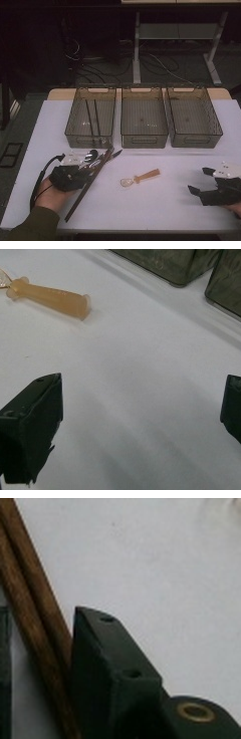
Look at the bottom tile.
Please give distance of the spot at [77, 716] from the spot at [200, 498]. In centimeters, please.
10.5 cm
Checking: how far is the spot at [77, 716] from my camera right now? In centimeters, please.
9.3 cm
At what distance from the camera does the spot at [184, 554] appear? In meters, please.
0.155 m
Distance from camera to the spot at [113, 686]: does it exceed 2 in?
Yes
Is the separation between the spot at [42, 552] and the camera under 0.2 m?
Yes
